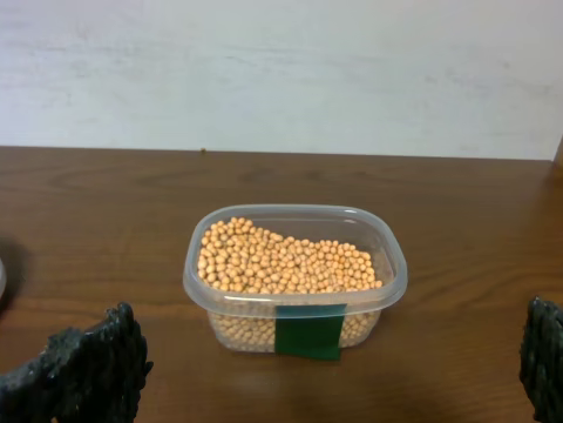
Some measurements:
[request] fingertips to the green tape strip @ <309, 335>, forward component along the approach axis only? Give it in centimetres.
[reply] 13.5
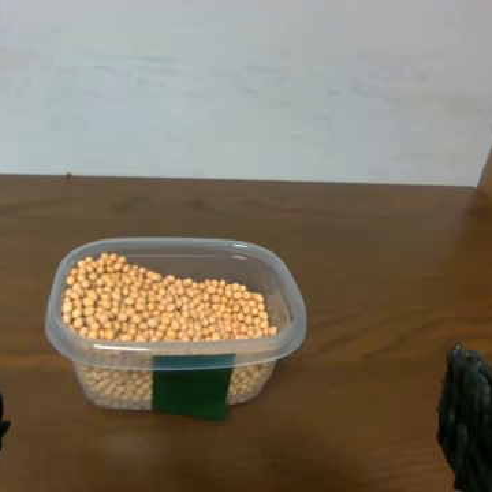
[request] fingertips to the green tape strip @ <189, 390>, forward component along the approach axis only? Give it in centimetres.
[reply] 13.4
